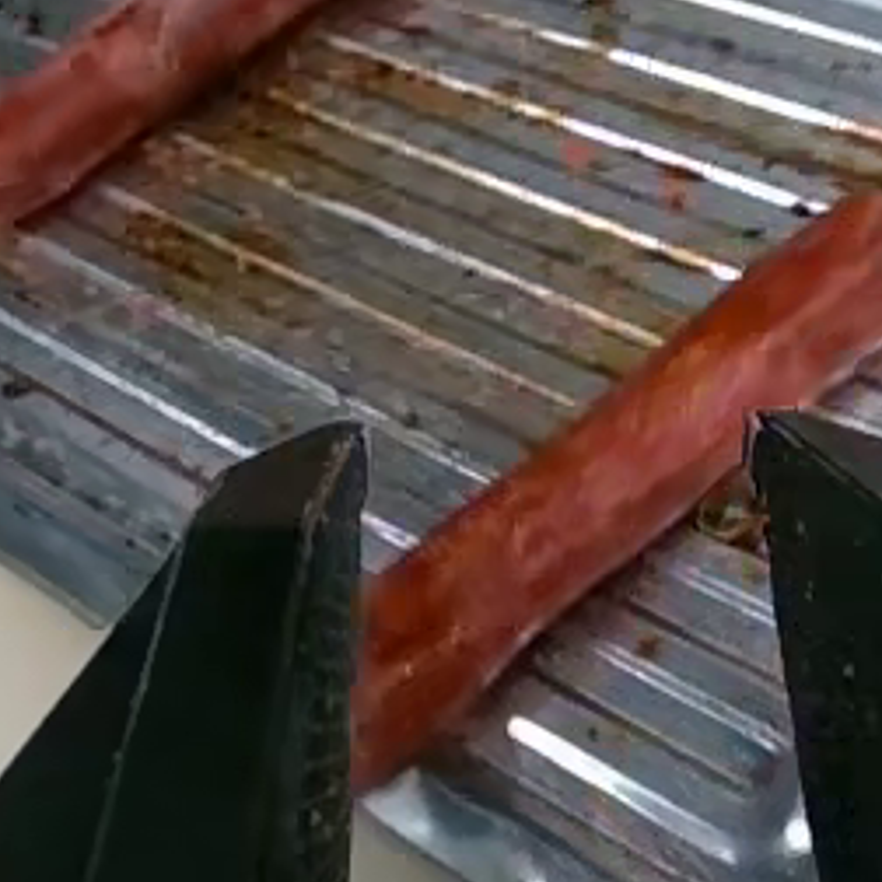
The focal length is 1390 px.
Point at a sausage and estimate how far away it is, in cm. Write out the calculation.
Pixel: (624, 474)
Opposite edges: (568, 428), (661, 533)
Apparent size = sqrt((661 - 568)**2 + (533 - 428)**2) = 140 px
Physical size ~ 1.6 cm
Distance = focal length * physical size / apparent size = 1390 * 1.6 / 140 = 15.9 cm
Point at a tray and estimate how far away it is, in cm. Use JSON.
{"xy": [663, 33], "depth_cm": 19.9}
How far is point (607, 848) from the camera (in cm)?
15.4
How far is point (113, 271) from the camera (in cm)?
20.8
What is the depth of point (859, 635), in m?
0.077
